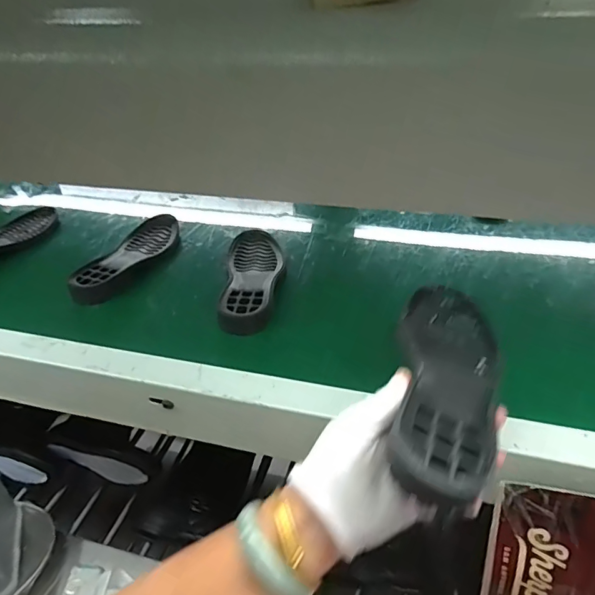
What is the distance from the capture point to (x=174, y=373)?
19.62 inches

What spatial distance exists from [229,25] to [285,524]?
3.380ft

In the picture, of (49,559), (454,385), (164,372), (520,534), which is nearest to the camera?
(454,385)

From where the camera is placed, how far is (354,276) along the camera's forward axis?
65.6 cm

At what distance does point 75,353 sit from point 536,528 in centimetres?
48.1

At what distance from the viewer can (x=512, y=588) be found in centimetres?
43.9

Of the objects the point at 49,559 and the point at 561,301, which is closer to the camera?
the point at 561,301

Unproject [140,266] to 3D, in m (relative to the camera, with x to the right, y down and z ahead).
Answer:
(-0.219, -0.043, 0.672)

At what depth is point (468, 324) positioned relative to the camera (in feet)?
1.384

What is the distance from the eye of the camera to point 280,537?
309 mm

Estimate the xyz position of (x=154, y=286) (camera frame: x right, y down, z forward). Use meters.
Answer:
(-0.191, -0.015, 0.645)

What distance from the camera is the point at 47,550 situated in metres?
0.674

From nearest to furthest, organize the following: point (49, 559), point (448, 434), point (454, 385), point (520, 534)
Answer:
point (448, 434), point (454, 385), point (520, 534), point (49, 559)

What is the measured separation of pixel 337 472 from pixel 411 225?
534 mm

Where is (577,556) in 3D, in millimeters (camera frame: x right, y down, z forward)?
(236, 218, 406)

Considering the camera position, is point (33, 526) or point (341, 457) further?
point (33, 526)

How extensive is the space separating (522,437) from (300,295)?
12.32 inches

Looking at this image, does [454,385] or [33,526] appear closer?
[454,385]

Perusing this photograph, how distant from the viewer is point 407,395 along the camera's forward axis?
1.066 feet

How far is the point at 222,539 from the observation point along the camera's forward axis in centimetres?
32.9

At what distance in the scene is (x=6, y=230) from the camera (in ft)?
2.613

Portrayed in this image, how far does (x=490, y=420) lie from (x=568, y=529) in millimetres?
164

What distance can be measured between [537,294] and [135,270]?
0.525m
